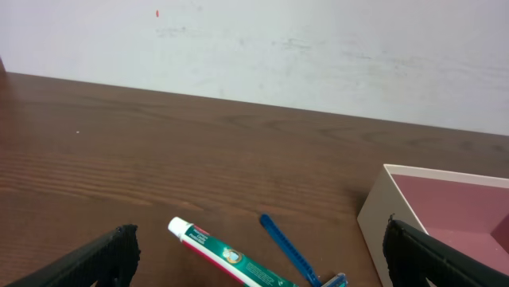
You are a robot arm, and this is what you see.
jaw tips to the small toothpaste tube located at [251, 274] forward along the approach axis: 9.4 cm
sideways and up-down end effector shift to the small toothpaste tube: 0.4 cm to the left / 14.5 cm down
